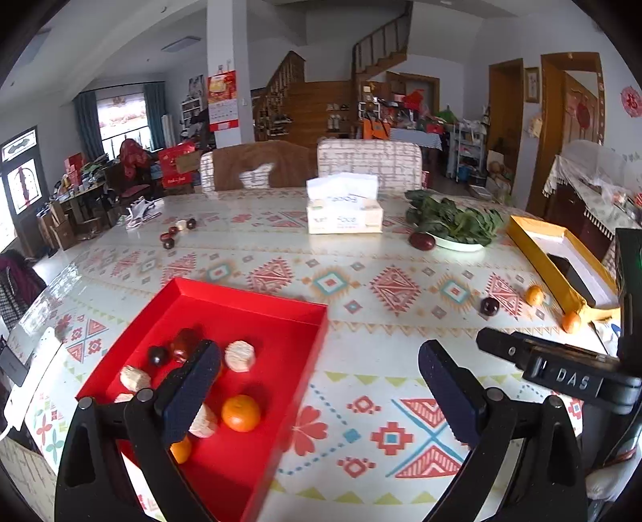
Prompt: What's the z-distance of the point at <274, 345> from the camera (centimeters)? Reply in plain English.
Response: The point at <274, 345> has a depth from the camera of 26.6 cm.

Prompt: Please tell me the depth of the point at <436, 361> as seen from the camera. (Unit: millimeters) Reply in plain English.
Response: The camera sees the point at <436, 361> at a depth of 87 mm.

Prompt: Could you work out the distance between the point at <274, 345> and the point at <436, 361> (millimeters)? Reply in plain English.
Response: The point at <274, 345> and the point at <436, 361> sit about 209 mm from each other.

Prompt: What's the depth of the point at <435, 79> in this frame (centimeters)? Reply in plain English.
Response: The point at <435, 79> lies at roughly 321.0 cm from the camera.

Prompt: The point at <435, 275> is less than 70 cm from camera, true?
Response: yep

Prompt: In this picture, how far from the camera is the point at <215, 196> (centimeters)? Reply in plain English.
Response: Along the camera's viewing axis, the point at <215, 196> is 73.8 cm out.

